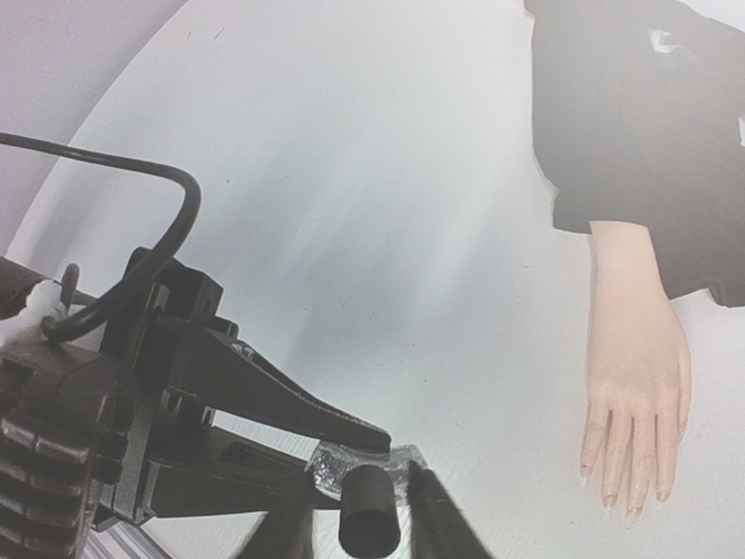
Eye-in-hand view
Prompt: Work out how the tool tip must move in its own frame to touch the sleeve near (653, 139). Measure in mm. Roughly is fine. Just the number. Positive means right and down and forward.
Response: [225, -78, 206]

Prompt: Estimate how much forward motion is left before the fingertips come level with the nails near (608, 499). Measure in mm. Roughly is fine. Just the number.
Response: 65

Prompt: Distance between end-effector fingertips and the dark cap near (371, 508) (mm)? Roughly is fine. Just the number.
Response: 22

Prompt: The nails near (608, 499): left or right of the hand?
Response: right

